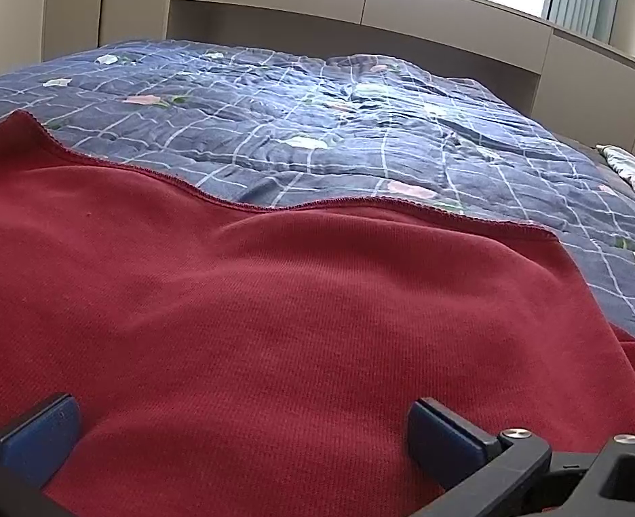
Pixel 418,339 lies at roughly 191 mm from the camera.
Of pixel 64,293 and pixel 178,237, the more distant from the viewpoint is pixel 178,237.
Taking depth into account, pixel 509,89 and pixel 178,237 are 1845 mm apart.
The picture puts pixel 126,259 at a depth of 229 mm.
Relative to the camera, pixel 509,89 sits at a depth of 1791 mm.
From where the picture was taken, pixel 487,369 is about 186 mm away.
